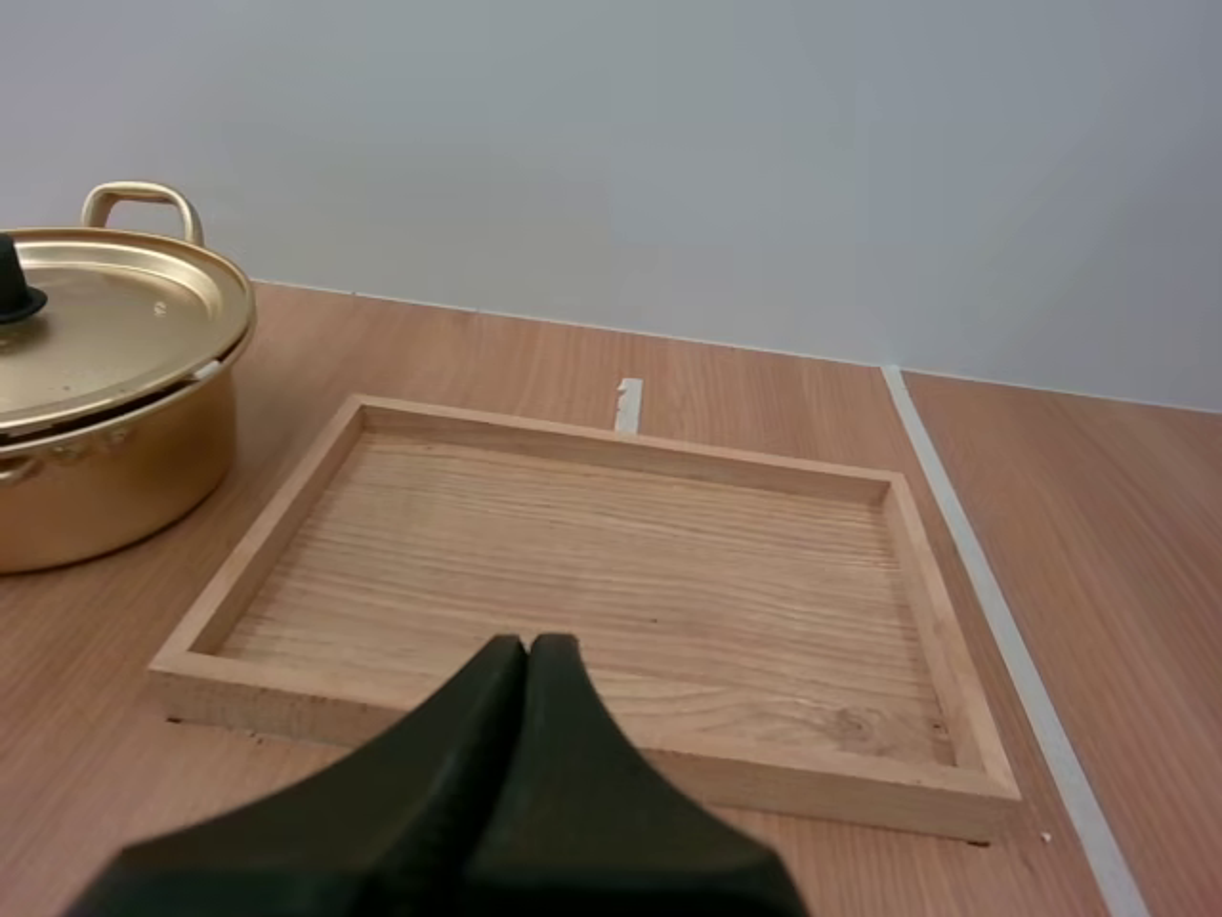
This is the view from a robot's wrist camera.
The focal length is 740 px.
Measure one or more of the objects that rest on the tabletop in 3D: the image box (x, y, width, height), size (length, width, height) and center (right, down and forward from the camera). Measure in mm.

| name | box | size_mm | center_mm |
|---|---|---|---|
| wooden tray | [151, 397, 867, 442] | [258, 161, 24] | [-2, 46, 283] |

